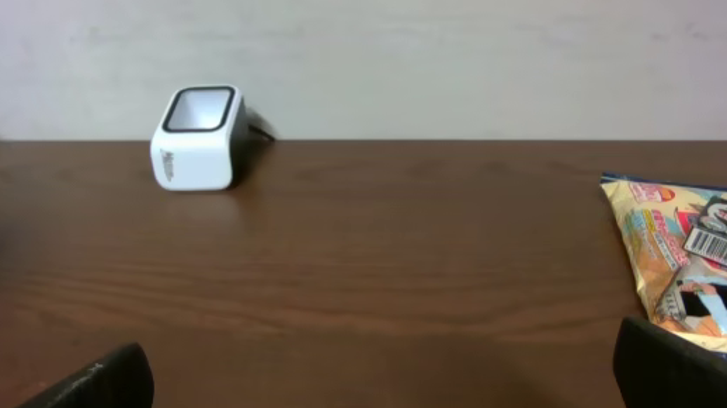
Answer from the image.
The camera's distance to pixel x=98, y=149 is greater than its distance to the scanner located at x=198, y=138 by 0.143 metres.
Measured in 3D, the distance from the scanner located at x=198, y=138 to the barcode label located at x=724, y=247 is 0.475 metres.
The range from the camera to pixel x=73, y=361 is 0.313 metres.
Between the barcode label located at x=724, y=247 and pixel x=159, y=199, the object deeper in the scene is pixel x=159, y=199.
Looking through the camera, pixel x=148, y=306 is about 0.357 metres away.
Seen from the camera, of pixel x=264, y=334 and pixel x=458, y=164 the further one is pixel x=458, y=164.
